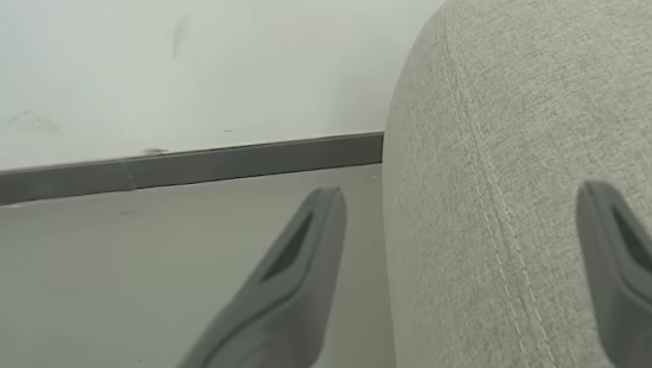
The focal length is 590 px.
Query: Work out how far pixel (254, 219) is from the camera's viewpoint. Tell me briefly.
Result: About 67.7 cm.
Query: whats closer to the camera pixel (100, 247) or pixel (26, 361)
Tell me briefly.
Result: Closer: pixel (26, 361)
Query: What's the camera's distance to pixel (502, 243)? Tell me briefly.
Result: Somewhere near 18.6 cm.
